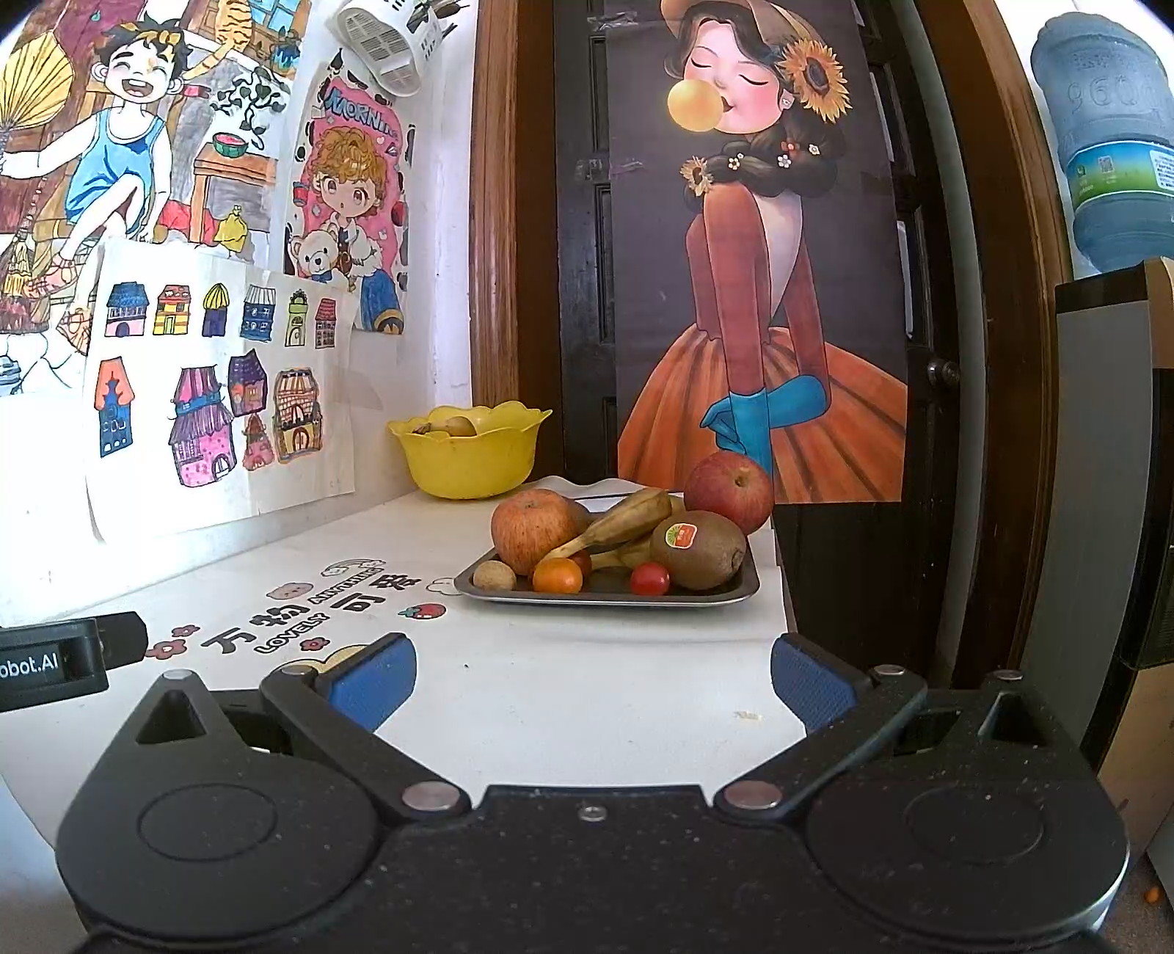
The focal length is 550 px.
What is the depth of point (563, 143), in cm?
94.2
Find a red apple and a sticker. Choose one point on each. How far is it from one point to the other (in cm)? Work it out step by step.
Red apple: pixel (727, 485), depth ≈ 40.5 cm
Sticker: pixel (679, 534), depth ≈ 36.7 cm
Gap across the image ≈ 5.5 cm
Depth gap = 40.5 − 36.7 = 3.8 cm
Total distance = √(gap across the image² + depth gap²) = √(5.5² + 3.8²) = 6.7 cm
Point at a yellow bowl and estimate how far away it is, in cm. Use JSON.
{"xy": [486, 465], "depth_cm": 68.4}
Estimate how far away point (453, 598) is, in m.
0.379
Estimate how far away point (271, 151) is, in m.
0.446
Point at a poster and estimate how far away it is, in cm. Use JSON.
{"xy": [218, 365], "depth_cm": 43.7}
